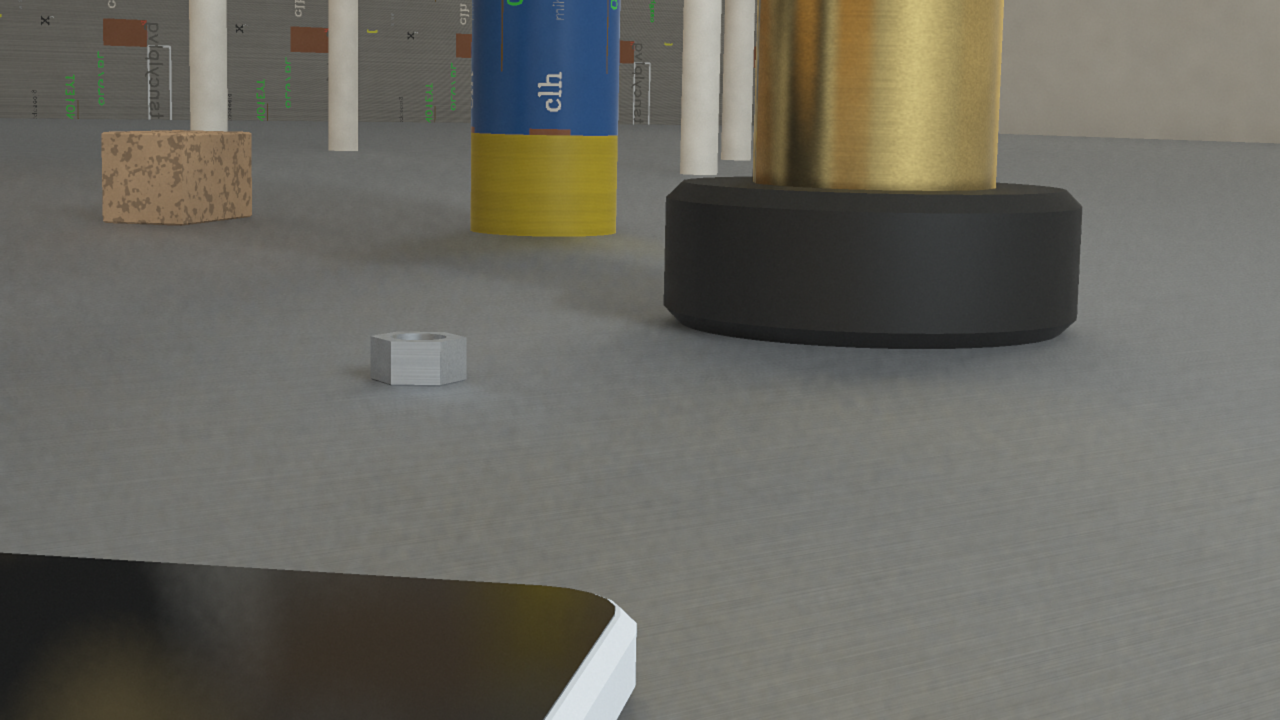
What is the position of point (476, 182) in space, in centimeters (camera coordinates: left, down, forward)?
(6.6, -7.2, 78.5)

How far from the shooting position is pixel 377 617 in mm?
175

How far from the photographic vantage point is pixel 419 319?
479mm

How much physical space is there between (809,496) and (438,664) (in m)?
0.120

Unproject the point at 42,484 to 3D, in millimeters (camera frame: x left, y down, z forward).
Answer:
(83, 17, 271)

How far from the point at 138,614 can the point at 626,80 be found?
13.391 feet

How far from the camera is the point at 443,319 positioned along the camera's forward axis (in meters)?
0.480

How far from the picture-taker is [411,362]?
0.368 metres

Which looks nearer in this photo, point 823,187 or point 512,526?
point 512,526

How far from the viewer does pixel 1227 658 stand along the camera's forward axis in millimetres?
197

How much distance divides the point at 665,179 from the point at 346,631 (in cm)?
118.8

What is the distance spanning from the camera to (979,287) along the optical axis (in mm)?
438

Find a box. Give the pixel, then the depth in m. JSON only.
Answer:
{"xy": [176, 176], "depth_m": 0.788}

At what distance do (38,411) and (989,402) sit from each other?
171 mm

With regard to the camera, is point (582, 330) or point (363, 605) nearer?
point (363, 605)

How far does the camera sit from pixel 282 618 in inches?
6.84

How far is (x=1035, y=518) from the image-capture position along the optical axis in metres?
0.262

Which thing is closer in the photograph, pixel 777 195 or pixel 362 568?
pixel 362 568
